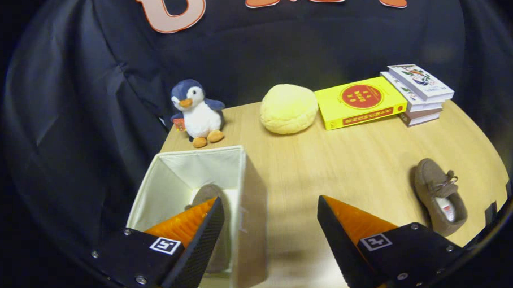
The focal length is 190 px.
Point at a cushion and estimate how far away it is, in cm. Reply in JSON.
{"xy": [288, 108], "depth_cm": 47.8}
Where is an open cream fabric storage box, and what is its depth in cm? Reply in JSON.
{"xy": [247, 197], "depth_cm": 25.7}
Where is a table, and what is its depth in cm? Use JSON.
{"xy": [333, 163], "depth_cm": 42.9}
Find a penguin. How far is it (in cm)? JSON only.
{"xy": [196, 113], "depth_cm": 52.8}
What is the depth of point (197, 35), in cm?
60.1
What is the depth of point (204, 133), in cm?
55.4
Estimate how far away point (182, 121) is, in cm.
55.8
